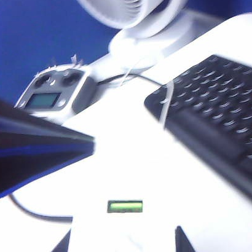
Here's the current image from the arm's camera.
Comparing the white fan at x=131, y=1 and the charger at x=118, y=237, the smaller distance from the camera belongs to the charger.
The grey controller at x=54, y=92 has a depth from the camera of 0.612 meters.
The Euclidean distance from the white fan at x=131, y=1 to the grey controller at x=54, y=92 measures 0.244 meters.
Of the two, the spot at x=215, y=15 and the spot at x=203, y=83, the one nearest the camera is the spot at x=203, y=83.
The estimated depth of the spot at x=186, y=67 from the camera is 0.483 meters.
The spot at x=36, y=172 appears at a camera distance of 0.162 meters.
From the lens, the spot at x=168, y=154 is about 0.360 meters away.
The estimated distance from the spot at x=203, y=83 to the charger at x=118, y=237 is 0.329 meters.
